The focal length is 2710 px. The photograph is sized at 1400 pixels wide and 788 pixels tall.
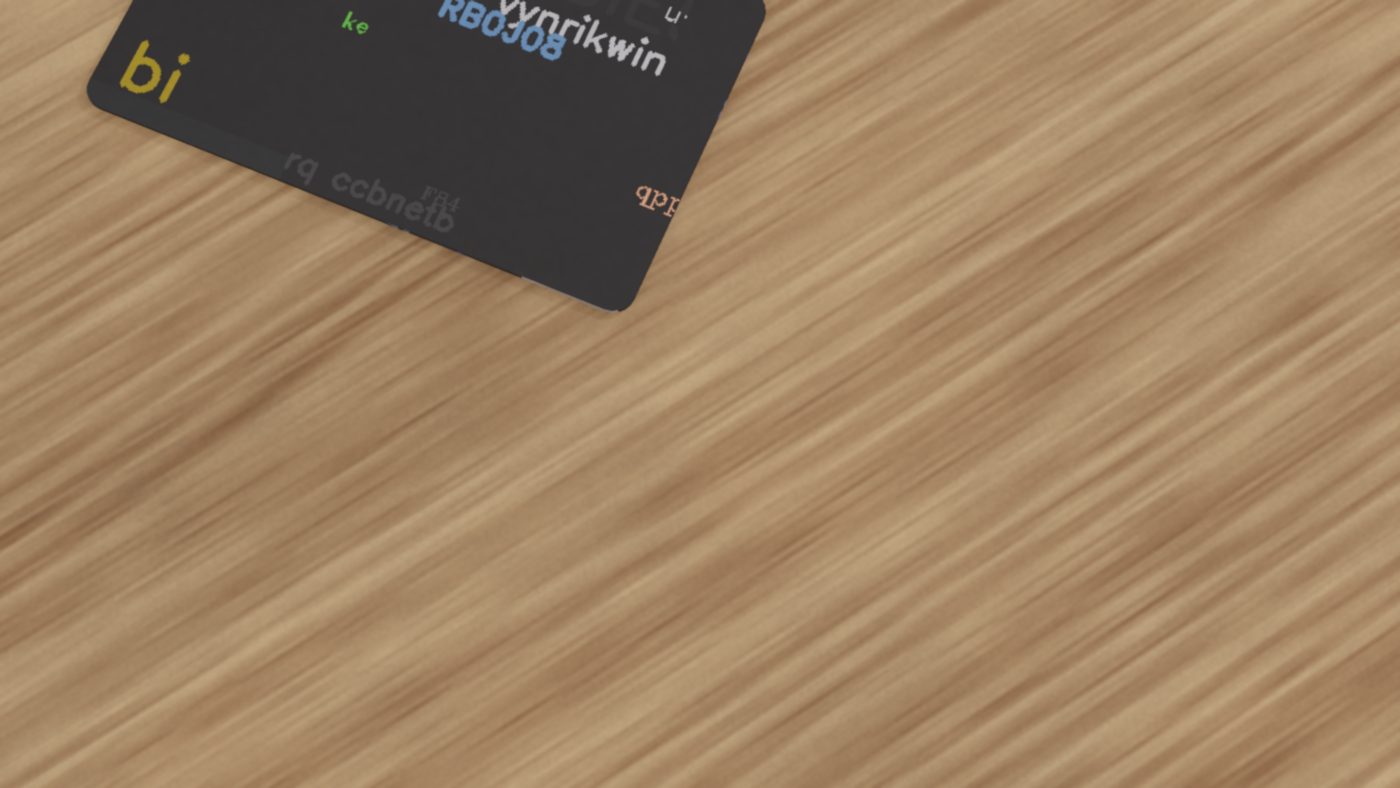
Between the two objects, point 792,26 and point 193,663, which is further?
point 792,26

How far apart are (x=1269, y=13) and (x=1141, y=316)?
5.2cm

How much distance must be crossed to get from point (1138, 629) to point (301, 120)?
0.139 m

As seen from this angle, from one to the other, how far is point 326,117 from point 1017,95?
0.100 metres

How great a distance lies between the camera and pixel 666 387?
14.87 inches

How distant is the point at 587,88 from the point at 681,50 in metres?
0.015

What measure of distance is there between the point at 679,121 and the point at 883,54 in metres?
0.032

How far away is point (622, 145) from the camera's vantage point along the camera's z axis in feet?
1.275

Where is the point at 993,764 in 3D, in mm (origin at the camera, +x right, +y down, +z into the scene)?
(39, 49, 360)

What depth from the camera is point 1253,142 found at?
390 mm

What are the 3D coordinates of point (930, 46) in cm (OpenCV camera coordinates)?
(3.4, -5.1, 39.5)

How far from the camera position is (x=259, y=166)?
1.271 feet

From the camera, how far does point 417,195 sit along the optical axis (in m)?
0.386

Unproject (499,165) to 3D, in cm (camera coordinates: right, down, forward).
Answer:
(-2.9, -3.3, 38.8)

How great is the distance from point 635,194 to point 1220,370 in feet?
0.282

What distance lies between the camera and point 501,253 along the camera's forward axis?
0.383 metres

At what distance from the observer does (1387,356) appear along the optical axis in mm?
379

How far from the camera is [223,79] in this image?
392 millimetres

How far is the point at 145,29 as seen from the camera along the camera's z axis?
15.53 inches

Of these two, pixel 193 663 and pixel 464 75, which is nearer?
pixel 193 663
